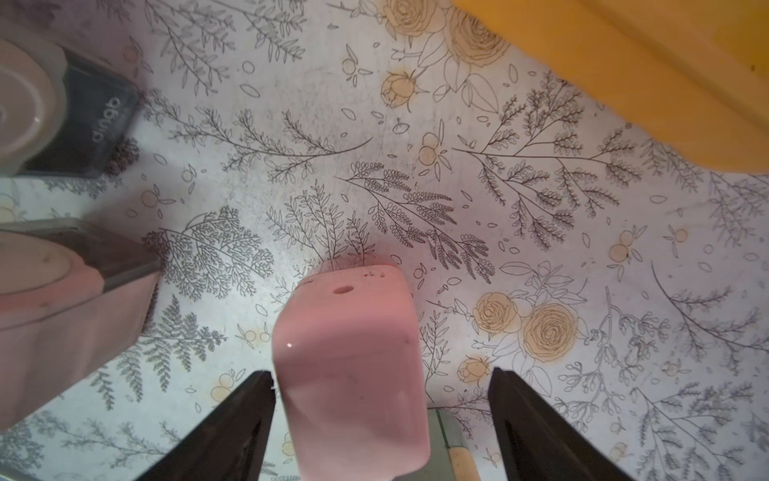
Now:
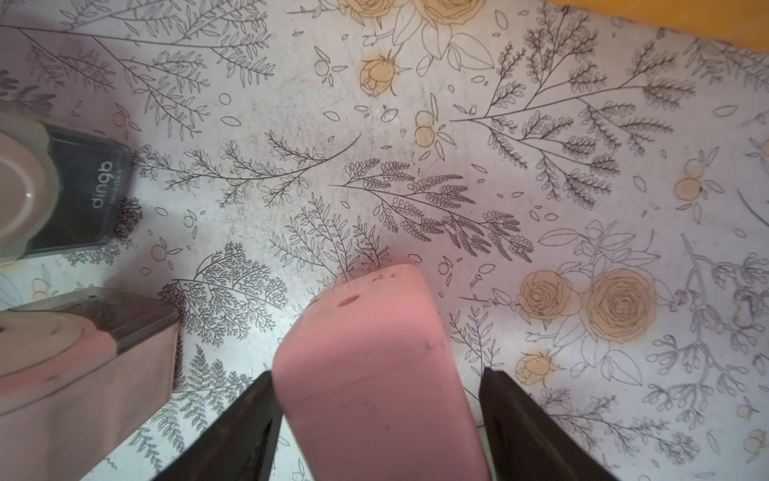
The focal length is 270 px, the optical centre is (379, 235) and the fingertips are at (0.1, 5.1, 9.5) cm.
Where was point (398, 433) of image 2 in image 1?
[366, 406]
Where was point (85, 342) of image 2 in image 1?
[76, 276]
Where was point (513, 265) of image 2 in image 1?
[475, 283]
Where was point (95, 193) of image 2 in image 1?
[97, 126]
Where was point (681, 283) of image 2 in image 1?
[596, 324]
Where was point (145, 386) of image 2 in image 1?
[119, 326]
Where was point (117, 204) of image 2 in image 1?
[114, 141]
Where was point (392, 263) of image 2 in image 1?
[377, 260]
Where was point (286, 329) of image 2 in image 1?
[266, 298]
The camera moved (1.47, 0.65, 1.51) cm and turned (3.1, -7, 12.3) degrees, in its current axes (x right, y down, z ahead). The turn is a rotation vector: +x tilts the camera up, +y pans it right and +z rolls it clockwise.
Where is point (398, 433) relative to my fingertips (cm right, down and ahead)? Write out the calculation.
Same point in image 1: (366, 406)
Lens distortion: small
Corrected for the turn = (366, 406) rotated by (-3.1, 7, -12.3) degrees = (439, 424)
Disparity in x = 439 - 398 = 41 px
Pixels from centre = 439 - 379 = 60 px
Depth = (focal length * move right - pixels from centre * move ahead) / disparity = (270 * 1.47 - 60 * 1.51) / 41 = (396.9 - 90.6) / 41 = 306.3 / 41 = 7.5 cm
Right of the camera ≈ 0.5 cm
Down from the camera ≈ 5.1 cm
From the fingertips = (right, down, depth) - fingertips = (0.5, 5.1, 7.5) - (0.1, 5.1, 9.5) = (0.4, 0.0, -2.0) cm
Between the fingers? yes
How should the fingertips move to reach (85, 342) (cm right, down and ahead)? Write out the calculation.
Same point in image 1: (76, 276)
Lens distortion: small
Corrected for the turn = (76, 276) rotated by (-3.1, 7, -12.3) degrees = (153, 340)
Disparity in x = 153 - 85 = 68 px
Pixels from centre = 153 - 379 = -226 px
Depth = (focal length * move right - pixels from centre * move ahead) / disparity = (270 * 1.47 - (-226) * 1.51) / 68 = (396.9 - (-341.26)) / 68 = 738.16 / 68 = 10.9 cm
Right of the camera ≈ -11.9 cm
Down from the camera ≈ 4.0 cm
From the fingertips = (right, down, depth) - fingertips = (-11.9, 4.0, 10.9) - (0.1, 5.1, 9.5) = (-12.0, -1.1, 1.4) cm
Between the fingers? no
